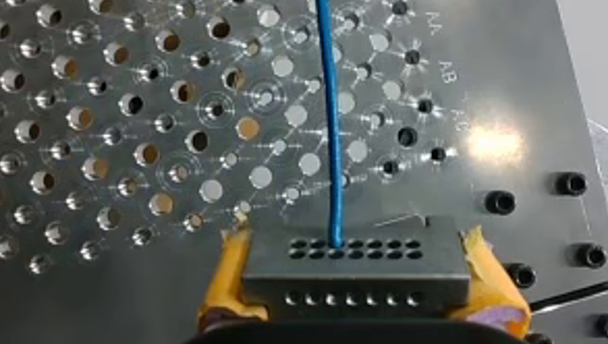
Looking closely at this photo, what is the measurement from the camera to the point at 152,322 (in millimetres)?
248

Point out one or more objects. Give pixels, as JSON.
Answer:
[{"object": "blue cable", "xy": [328, 59]}, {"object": "connector", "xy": [357, 253]}]

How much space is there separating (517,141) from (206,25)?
131 millimetres

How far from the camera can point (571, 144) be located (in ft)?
0.808

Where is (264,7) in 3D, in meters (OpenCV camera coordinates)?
(-0.015, -0.064, 0.244)

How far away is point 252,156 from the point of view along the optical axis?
246 millimetres

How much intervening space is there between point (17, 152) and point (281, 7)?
0.115 meters

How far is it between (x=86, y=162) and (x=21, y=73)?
41 mm

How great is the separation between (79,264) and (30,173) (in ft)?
0.130

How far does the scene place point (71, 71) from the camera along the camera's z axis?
246 millimetres

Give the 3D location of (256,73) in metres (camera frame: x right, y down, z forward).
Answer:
(-0.019, -0.038, 0.245)

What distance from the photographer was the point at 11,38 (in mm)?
244

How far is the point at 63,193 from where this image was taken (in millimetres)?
246

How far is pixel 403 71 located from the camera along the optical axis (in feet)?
0.803

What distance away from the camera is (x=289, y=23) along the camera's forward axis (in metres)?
0.244
